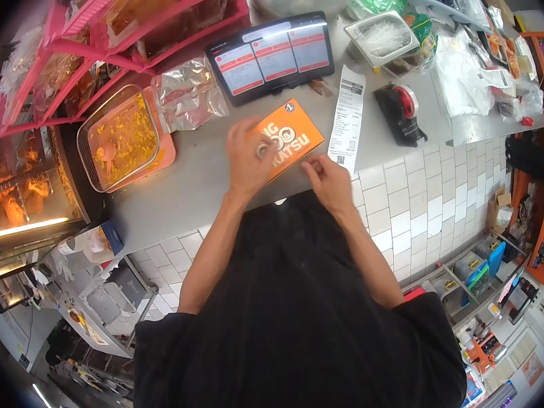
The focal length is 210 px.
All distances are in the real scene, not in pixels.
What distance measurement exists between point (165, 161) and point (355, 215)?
1.531 feet

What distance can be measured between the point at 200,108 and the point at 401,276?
1.94m

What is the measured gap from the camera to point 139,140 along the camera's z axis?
1.493 feet

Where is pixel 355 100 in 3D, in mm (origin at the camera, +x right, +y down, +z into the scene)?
(196, -247, 425)

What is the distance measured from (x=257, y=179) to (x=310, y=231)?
14.8cm

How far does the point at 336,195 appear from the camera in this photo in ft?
1.24

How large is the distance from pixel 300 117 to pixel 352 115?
5.83 inches

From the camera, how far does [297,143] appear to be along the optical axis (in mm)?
417

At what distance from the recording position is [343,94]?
1.358 feet

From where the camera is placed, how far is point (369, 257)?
36.2 cm

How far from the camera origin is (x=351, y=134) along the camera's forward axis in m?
0.46

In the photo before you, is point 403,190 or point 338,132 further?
point 403,190

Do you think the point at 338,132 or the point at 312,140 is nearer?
the point at 312,140

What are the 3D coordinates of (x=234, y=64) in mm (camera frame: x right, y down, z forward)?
(-79, -280, 350)

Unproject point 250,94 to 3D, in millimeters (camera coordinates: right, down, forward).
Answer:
(-52, -246, 424)

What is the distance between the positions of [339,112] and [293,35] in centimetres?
20.7

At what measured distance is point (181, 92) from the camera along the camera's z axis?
1.378 ft

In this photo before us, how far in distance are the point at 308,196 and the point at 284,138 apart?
0.579ft

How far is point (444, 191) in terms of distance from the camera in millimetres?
1400

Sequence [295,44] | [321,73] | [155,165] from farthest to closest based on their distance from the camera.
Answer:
[155,165], [321,73], [295,44]

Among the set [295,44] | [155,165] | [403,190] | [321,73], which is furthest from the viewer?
[403,190]

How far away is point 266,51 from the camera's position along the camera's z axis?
0.34 metres
